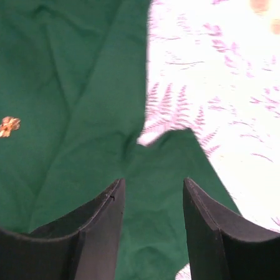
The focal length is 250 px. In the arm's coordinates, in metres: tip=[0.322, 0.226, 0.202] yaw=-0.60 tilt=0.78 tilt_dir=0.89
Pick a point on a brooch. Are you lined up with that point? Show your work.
Brooch: pixel (8, 126)
Spot straight below the gripper: (144, 154)
Offset right in the picture ≈ -0.176 m
Offset up in the picture ≈ 0.037 m
Picture right, in the arm's axes = (cos(yaw), sin(yaw)) = (cos(-0.60), sin(-0.60)) = (0.825, -0.565)
Picture up, in the arm's axes = (-sin(yaw), cos(yaw)) = (0.565, 0.825)
Move = offset right × picture right + offset up × picture up = -0.176 × (0.825, -0.565) + 0.037 × (0.565, 0.825) = (-0.124, 0.130) m
Target = tip + move = (0.322, 0.226) + (-0.124, 0.130) = (0.198, 0.356) m
Distance to move = √((-0.124)² + 0.130²) = 0.180 m
Lined up (within 0.02 m)? 0.180 ≥ 0.02, so no
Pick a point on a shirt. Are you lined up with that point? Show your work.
Shirt: pixel (68, 81)
Spot straight below the gripper: (144, 154)
Offset right in the picture ≈ -0.095 m
Offset up in the picture ≈ 0.093 m
Picture right, in the arm's axes = (cos(yaw), sin(yaw)) = (cos(-0.60), sin(-0.60)) = (0.825, -0.565)
Picture up, in the arm's axes = (-sin(yaw), cos(yaw)) = (0.565, 0.825)
Move = offset right × picture right + offset up × picture up = -0.095 × (0.825, -0.565) + 0.093 × (0.565, 0.825) = (-0.026, 0.130) m
Target = tip + move = (0.322, 0.226) + (-0.026, 0.130) = (0.296, 0.356) m
Distance to move = √((-0.026)² + 0.130²) = 0.133 m
Lined up (within 0.02 m)? 0.133 ≥ 0.02, so no
